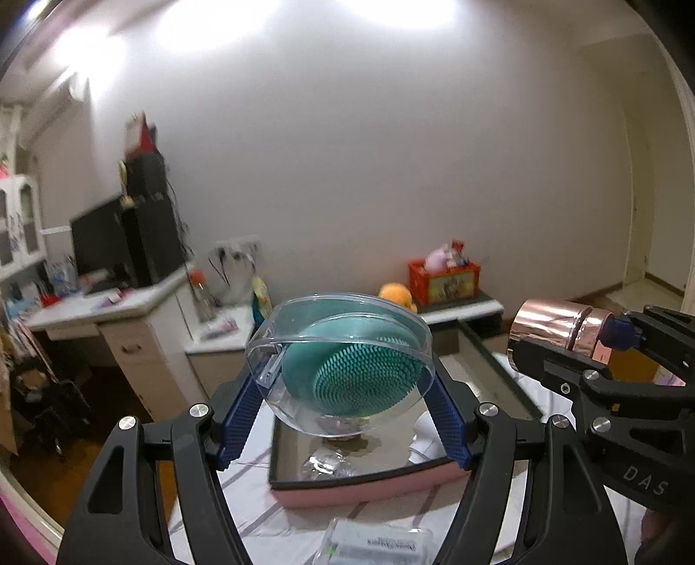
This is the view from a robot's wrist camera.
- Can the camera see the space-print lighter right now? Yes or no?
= no
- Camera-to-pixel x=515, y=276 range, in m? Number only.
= 1.484
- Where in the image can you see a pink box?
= x=369, y=485
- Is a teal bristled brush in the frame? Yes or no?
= yes
